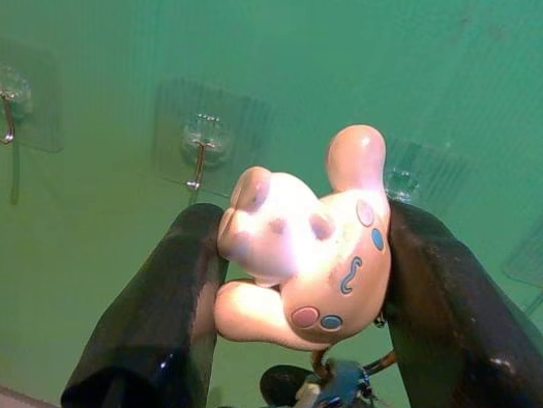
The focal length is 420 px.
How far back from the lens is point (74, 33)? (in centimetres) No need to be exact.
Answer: 19
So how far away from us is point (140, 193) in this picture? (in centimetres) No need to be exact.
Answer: 23
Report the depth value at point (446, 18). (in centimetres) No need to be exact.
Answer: 16
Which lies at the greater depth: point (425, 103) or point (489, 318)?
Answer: point (425, 103)
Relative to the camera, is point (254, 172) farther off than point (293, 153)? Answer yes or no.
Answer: no
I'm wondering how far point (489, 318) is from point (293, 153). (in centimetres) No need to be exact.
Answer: 15
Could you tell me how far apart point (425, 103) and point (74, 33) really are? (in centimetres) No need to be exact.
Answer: 16
